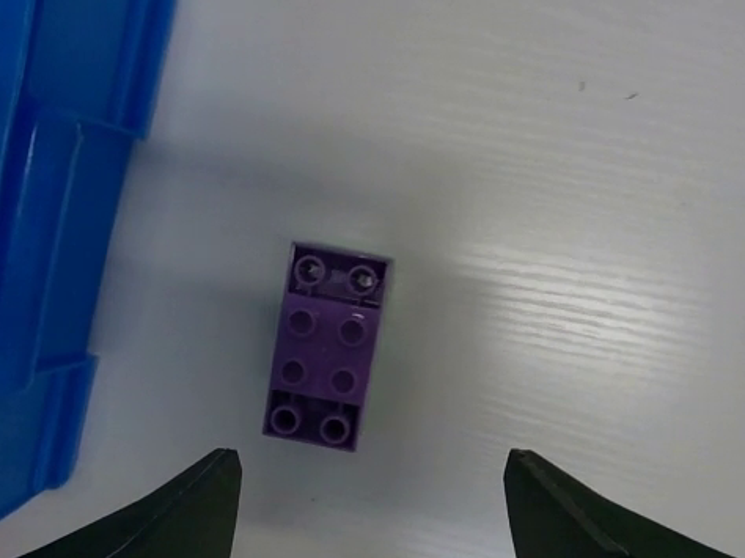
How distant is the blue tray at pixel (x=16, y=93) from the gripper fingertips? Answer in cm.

roughly 11.3 centimeters

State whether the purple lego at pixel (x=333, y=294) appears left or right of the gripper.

I'd say left.

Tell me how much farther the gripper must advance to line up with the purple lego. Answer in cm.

Estimated 6.4 centimeters.

